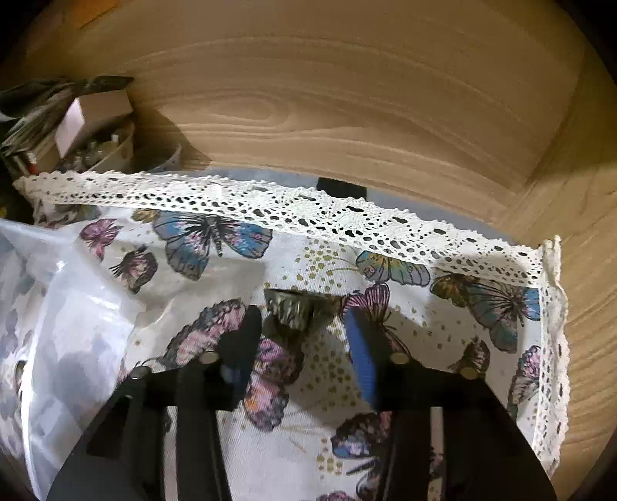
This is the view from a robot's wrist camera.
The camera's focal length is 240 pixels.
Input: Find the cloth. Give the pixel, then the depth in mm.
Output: column 424, row 308, 137 millimeters
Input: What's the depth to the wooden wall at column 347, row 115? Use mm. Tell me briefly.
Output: Around 168 millimeters.
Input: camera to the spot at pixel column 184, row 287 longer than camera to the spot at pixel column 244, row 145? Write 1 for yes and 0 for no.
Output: 0
